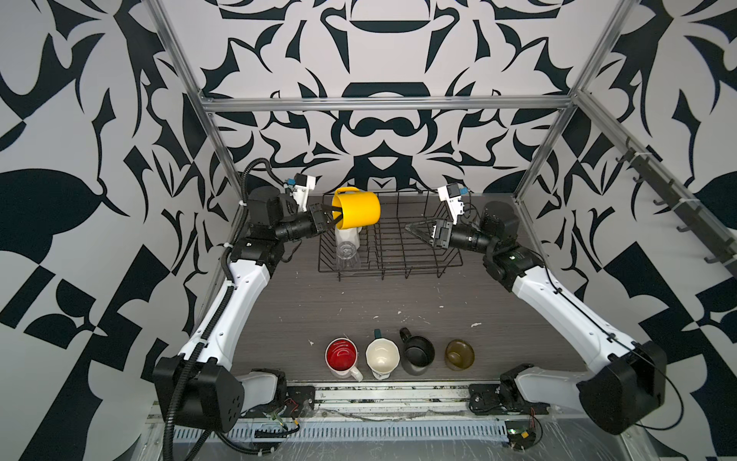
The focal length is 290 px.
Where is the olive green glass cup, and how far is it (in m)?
(459, 353), 0.822 m
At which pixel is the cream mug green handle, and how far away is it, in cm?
(383, 356), 81.0 cm
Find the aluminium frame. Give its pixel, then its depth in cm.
(574, 99), 91.8 cm
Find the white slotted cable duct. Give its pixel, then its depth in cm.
(438, 429), 71.8 cm
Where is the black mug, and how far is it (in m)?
(419, 351), 0.830 m
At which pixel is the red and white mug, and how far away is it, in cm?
(341, 353), 81.5 cm
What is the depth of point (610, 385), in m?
0.400
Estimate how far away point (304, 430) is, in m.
0.716
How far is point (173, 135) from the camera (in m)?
0.846
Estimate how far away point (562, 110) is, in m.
0.969
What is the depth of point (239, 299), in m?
0.474
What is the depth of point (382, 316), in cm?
90.1
